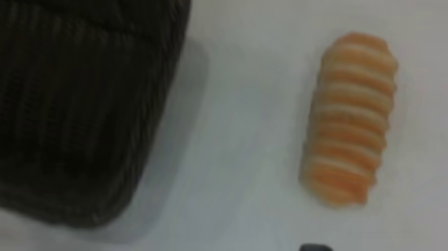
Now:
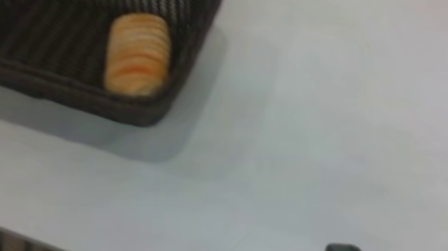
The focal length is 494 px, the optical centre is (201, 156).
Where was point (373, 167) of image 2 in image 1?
[418, 235]
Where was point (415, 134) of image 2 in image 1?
out of view
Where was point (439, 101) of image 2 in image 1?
out of view
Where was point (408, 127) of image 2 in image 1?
out of view
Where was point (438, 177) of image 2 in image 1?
out of view
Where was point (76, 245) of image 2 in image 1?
out of view
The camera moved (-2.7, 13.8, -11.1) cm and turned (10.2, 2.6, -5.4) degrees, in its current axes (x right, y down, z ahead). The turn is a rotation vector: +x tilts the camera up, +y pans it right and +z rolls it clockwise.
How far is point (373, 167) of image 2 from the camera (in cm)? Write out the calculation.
Same point in image 1: (418, 235)
Lens distortion: small
With the camera's turn undone = (418, 235) rotated by (-10.2, -2.6, 5.4) degrees = (389, 346)
Shift in y = 346 - 167 = 179 px
Pixels from centre = 346 - 156 = 190 px
Depth = (focal length × move down - pixels from centre × move ahead) / shift = (494 × 13.8 - 190 × (-11.1)) / 179 = (6817.2 - (-2109)) / 179 = 8926.2 / 179 = 49.9 cm
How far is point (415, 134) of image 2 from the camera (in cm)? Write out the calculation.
Same point in image 1: out of view, so can't triangulate
Estimated depth ≈ 51.9 cm
